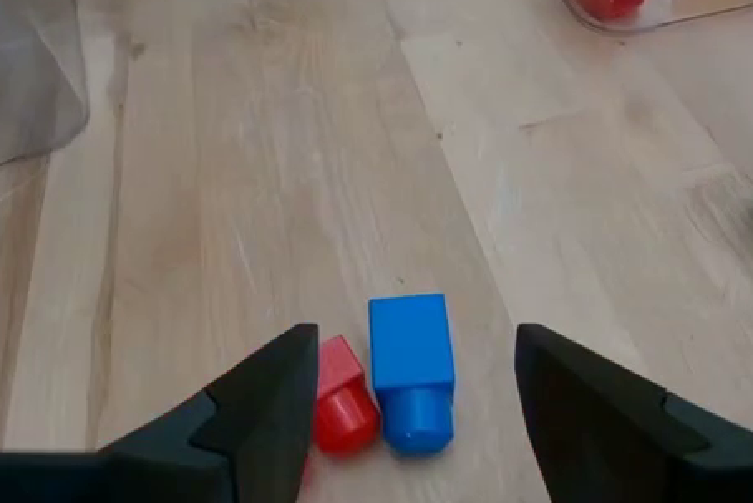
[request] Is the blue block @ [413, 366] narrower than a width of 0.5 inches?
[A] No [B] Yes
[reply] [A]
[request] Where the red two-stud block @ [347, 424] currently is, that's where the blue block @ [413, 366] should go; what's the move in the camera's left/right, up/down and forward/back directions?
[A] 1.0 inches right, 0.9 inches down and 0.1 inches back [B] 1.0 inches left, 0.9 inches up and 0.1 inches back [C] 1.0 inches right, 0.9 inches up and 0.1 inches back [D] 1.0 inches left, 0.9 inches down and 0.1 inches back
[reply] [D]
